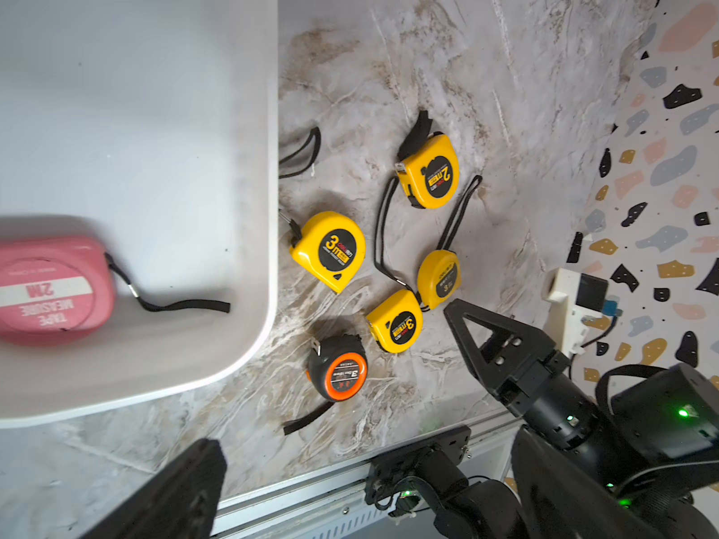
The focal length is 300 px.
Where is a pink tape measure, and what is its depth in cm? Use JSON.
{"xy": [38, 287], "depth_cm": 16.4}
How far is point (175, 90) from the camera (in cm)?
18.6
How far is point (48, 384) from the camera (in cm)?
16.5
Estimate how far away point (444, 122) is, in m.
0.302
